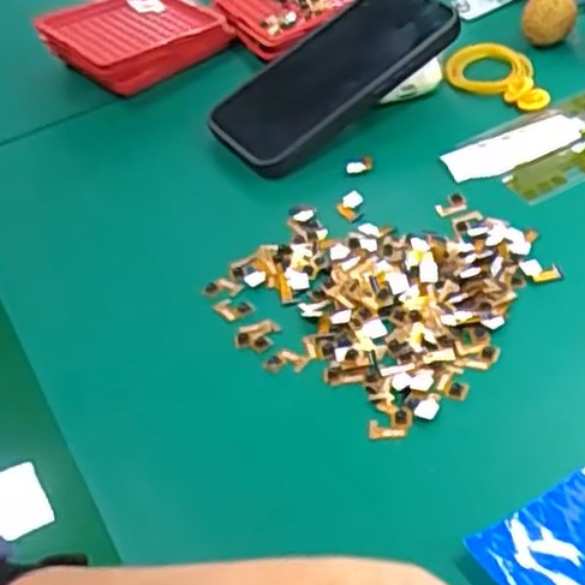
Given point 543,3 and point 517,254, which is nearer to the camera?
point 517,254

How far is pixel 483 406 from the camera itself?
0.362m

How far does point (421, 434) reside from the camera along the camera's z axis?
0.356 metres

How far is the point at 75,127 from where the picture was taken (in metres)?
0.581

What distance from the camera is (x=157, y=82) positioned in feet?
1.984

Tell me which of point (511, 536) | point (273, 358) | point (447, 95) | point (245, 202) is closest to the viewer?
point (511, 536)

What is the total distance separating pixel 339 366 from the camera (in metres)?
0.388

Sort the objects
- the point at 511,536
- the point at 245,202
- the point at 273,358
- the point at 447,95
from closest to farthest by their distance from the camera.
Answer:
the point at 511,536
the point at 273,358
the point at 245,202
the point at 447,95

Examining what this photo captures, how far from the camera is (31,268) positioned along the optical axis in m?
0.474

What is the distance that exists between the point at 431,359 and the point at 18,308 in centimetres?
21.5

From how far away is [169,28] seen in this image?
25.29 inches

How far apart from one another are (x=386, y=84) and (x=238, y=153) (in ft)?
0.318

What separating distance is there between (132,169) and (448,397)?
0.264 metres

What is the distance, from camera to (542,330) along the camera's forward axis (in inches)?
15.27

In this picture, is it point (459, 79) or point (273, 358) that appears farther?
point (459, 79)

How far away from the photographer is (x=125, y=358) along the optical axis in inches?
16.69

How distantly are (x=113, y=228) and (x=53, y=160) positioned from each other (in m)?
0.094

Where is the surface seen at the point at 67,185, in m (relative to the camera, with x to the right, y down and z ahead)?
(-0.133, -0.064, 0.536)

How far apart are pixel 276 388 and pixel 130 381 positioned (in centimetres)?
7.1

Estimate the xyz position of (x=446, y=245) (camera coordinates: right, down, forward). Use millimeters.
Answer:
(78, -24, 430)

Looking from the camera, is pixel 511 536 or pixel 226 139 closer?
pixel 511 536

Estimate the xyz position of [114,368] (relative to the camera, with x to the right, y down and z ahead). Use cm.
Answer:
(-8.3, 3.6, 41.9)

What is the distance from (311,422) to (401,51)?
0.828ft
